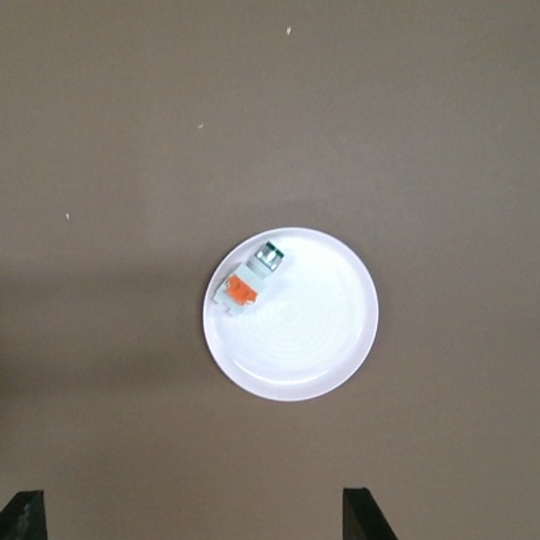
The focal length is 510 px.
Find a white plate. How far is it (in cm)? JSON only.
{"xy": [298, 342], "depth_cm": 55.2}
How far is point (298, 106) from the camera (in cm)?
51.6
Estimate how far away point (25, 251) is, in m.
0.54
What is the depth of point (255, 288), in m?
0.52
